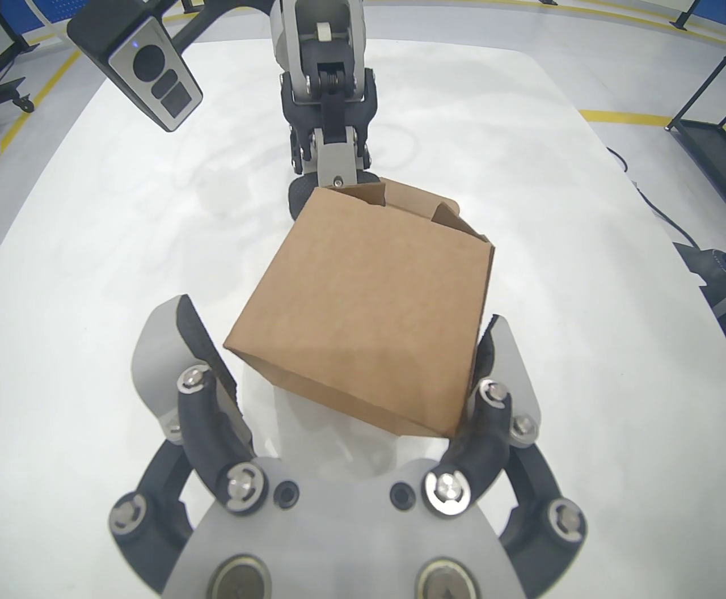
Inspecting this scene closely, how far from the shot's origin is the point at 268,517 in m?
0.052

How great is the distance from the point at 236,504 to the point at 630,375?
245mm

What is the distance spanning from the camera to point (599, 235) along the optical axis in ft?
0.734

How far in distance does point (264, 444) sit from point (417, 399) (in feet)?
0.345

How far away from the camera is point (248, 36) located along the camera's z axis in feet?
5.412

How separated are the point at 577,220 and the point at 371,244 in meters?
0.237

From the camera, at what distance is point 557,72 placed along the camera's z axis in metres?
1.454

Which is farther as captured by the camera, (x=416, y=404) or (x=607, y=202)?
(x=607, y=202)

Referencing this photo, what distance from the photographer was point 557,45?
1.603 meters

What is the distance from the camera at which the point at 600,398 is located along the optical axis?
16.4 centimetres

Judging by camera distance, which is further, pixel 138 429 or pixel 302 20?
pixel 138 429

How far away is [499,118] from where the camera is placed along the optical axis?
0.972 feet

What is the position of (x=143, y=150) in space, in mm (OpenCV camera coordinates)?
(-199, -150, 252)

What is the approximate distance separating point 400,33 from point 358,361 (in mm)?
2363

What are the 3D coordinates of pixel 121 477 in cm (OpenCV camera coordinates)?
(-12.3, 9.4, 13.8)

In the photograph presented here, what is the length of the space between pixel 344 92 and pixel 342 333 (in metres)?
0.111

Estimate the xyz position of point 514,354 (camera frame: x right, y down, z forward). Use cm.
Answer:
(5.9, 1.8, 9.4)

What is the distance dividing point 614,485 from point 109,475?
0.936ft

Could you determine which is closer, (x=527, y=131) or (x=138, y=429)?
(x=138, y=429)

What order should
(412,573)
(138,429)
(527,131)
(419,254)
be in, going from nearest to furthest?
(412,573) → (419,254) → (138,429) → (527,131)

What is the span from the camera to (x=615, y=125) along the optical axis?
1252 millimetres

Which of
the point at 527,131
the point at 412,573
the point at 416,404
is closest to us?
the point at 412,573

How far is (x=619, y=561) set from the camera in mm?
124
